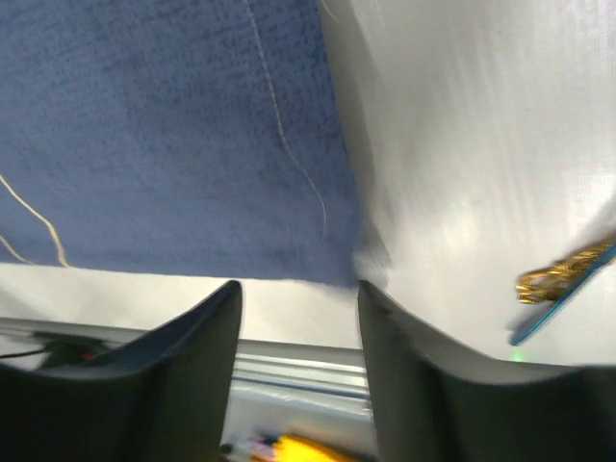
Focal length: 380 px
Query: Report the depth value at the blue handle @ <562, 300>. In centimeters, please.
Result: 16.2 centimeters.
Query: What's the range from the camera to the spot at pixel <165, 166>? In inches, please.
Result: The depth is 6.9 inches.
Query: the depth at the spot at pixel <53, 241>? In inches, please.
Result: Close to 11.4 inches.
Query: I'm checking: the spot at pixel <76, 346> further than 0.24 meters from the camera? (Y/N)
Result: Y
